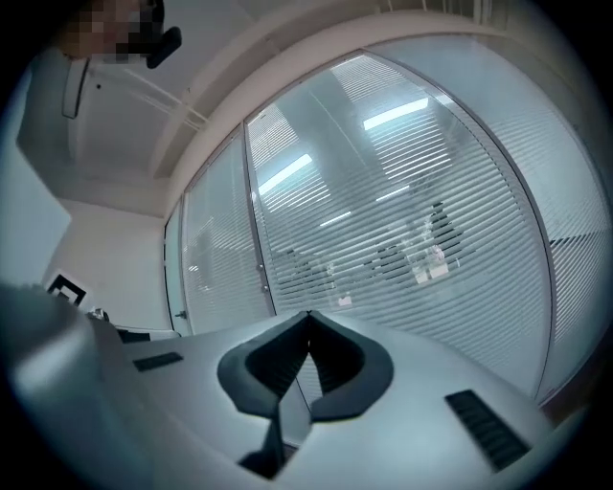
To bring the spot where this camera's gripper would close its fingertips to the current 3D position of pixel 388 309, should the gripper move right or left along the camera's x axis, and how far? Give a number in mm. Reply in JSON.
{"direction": "right", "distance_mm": 255}

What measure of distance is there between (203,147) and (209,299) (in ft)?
5.207

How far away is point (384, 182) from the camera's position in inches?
16.94

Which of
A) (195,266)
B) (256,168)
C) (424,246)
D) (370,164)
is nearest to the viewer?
(424,246)

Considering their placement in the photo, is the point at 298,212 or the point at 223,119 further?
the point at 223,119

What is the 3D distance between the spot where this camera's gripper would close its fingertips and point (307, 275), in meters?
0.422

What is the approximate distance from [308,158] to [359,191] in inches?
11.02

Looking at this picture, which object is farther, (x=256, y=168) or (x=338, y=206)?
(x=256, y=168)

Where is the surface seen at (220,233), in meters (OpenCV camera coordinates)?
(-0.540, -0.052, 0.828)

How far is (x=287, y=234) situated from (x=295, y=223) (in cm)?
5.7

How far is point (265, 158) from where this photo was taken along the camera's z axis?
0.707 m

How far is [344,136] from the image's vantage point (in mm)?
512

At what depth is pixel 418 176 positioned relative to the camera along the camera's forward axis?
38.0cm

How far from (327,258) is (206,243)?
888 millimetres

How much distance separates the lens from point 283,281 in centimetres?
56.7

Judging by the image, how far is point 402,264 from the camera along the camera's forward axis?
0.384 metres

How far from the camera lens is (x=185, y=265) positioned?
1095 mm

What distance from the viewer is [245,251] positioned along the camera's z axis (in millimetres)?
695

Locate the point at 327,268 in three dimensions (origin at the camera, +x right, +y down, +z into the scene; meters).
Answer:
(0.069, 0.091, 0.492)

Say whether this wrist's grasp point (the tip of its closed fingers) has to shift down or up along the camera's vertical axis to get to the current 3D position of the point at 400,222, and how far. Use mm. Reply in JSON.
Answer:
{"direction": "up", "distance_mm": 114}

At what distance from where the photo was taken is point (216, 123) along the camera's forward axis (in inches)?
47.29

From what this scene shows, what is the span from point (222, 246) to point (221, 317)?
44.0 cm

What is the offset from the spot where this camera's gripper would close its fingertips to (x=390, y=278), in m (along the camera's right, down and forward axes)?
(0.258, 0.055, 0.289)

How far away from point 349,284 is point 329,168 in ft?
1.429

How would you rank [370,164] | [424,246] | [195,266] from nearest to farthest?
1. [424,246]
2. [370,164]
3. [195,266]

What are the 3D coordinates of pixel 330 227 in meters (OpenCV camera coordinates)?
(0.084, -0.053, 0.502)

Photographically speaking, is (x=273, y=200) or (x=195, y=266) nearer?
(x=273, y=200)
